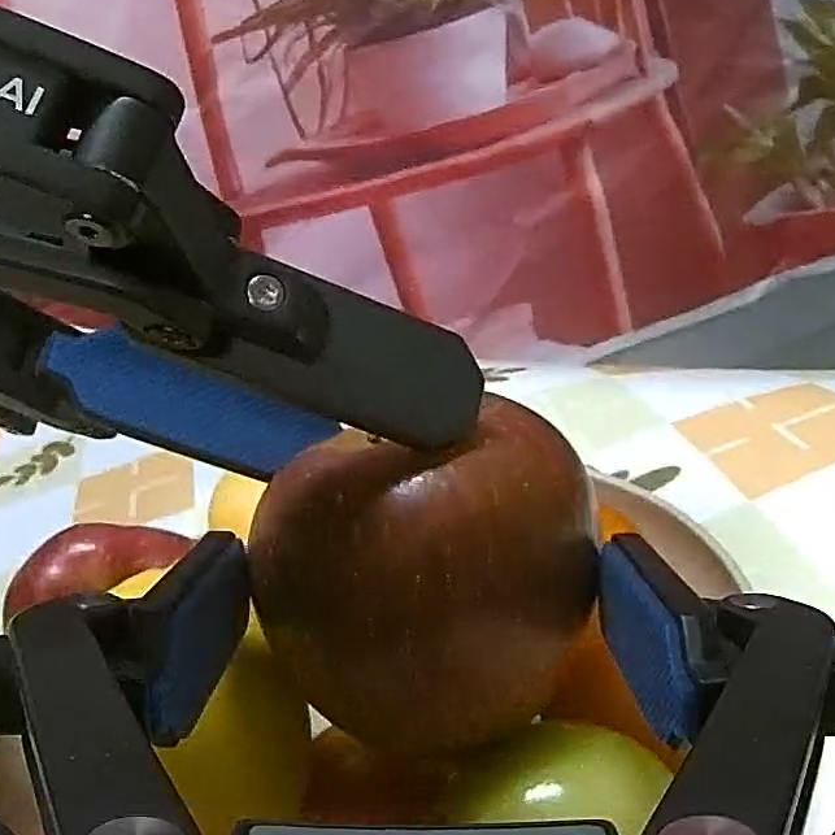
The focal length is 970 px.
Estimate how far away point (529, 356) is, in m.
0.929
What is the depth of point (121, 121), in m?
0.094
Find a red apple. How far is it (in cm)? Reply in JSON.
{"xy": [421, 591], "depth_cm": 12.6}
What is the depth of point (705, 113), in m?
0.864
